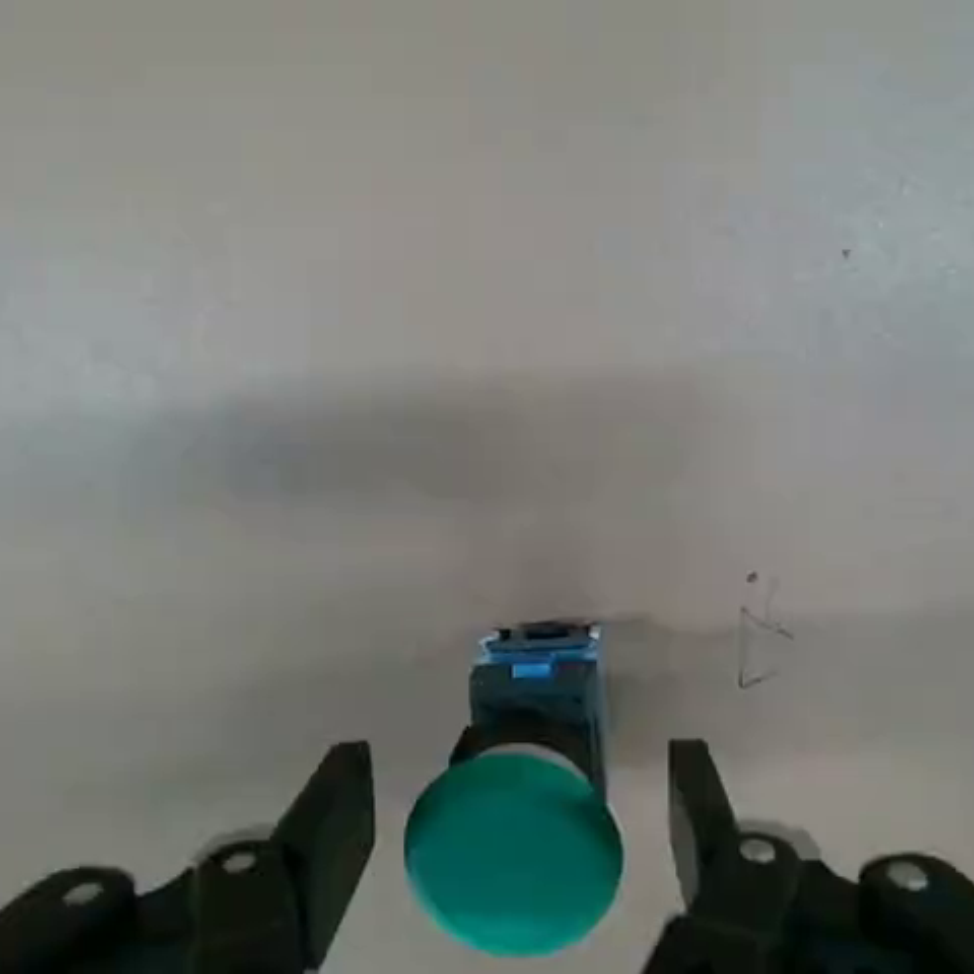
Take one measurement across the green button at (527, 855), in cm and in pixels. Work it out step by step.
True span ~ 3.7 cm
Opposite edges: (406, 855), (621, 855)
Span in pixels = 621 - 406 = 215 px
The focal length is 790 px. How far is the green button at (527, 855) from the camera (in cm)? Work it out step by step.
Distance = focal length * true span / span in pixels = 790 * 3.7 / 215 = 13.6 cm
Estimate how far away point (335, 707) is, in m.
0.215
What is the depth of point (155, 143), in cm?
19.3
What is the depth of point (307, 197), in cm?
19.2
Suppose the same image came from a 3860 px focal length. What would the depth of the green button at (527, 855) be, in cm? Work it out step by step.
Distance = focal length * true span / span in pixels = 3860 * 3.7 / 215 = 66.4 cm
